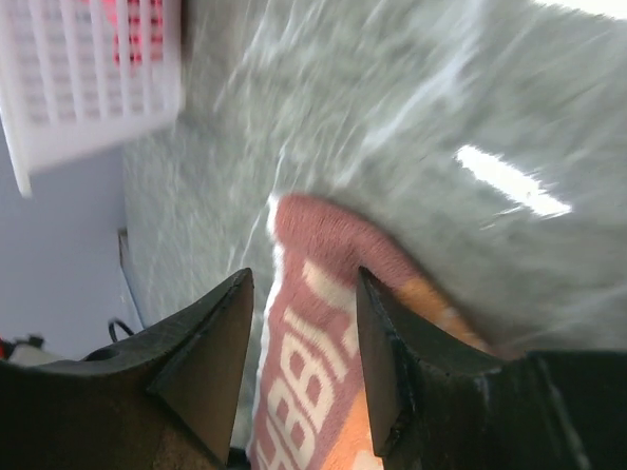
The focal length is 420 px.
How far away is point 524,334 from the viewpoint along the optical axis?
10.5cm

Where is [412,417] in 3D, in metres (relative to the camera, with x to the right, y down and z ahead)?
(0.015, 0.029, 0.065)

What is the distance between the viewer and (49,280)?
2.234 feet

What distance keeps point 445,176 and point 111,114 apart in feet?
0.723

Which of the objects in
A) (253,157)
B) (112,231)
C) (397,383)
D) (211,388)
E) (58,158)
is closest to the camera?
(397,383)

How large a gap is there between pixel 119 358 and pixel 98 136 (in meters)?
0.224

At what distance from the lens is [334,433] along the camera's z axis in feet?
0.585

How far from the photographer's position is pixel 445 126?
0.371 ft

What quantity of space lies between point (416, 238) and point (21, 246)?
67.6cm

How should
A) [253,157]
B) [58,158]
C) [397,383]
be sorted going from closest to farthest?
[397,383], [253,157], [58,158]

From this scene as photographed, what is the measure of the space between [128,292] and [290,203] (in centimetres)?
62.1

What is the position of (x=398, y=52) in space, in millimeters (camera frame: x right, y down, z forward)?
(25, -55, 122)

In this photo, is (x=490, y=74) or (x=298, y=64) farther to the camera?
(x=298, y=64)

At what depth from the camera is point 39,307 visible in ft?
2.304

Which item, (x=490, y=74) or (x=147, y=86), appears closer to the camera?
(x=490, y=74)

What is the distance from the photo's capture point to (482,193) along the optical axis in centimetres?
10.7

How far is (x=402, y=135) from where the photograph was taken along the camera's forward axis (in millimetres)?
127

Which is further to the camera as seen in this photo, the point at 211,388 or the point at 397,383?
the point at 211,388

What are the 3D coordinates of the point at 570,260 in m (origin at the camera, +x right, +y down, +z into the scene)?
(0.057, 0.006, 0.091)

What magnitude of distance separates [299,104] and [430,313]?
101mm

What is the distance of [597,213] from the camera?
8.5 centimetres

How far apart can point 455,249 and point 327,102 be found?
0.245ft

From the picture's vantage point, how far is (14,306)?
0.675m
